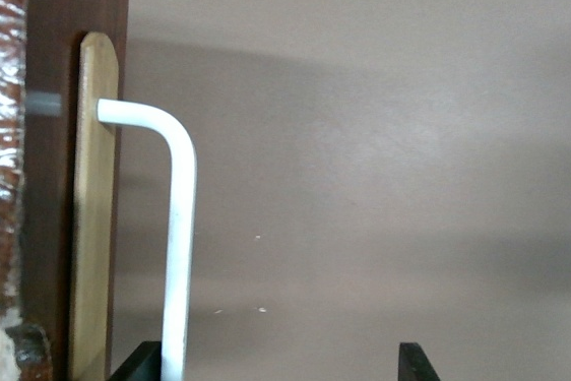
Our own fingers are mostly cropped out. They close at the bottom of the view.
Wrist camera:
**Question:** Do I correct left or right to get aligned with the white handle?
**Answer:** Left.

